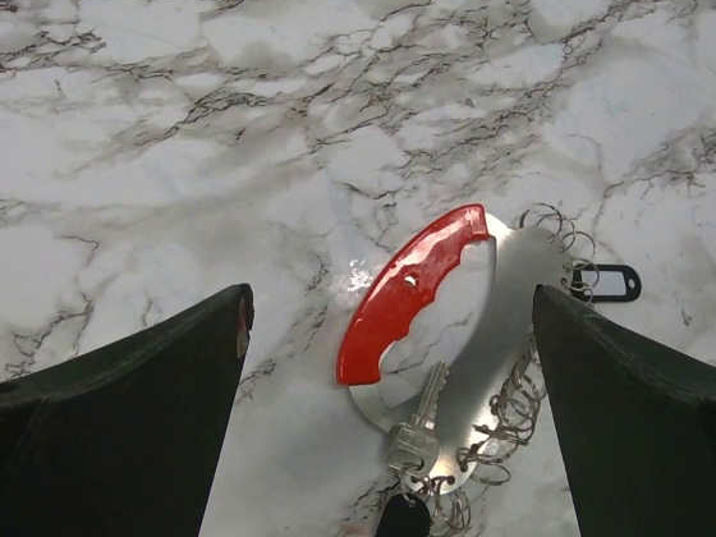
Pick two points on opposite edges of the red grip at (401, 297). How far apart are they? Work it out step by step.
Actual size ~ 11.5 cm
Opposite edges: (337, 381), (473, 205)
Size in the image = sqrt((473 - 337)**2 + (381 - 205)**2) = 222 px
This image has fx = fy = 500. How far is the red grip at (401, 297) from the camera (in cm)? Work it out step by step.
Depth = focal length * actual size / size in the image = 500 * 11.5 / 222 = 25.9 cm
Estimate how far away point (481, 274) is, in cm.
27.0
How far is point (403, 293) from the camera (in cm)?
25.0
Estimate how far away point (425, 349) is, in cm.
25.0
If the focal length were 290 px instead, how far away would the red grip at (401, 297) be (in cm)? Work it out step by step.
Depth = focal length * actual size / size in the image = 290 * 11.5 / 222 = 15.0 cm
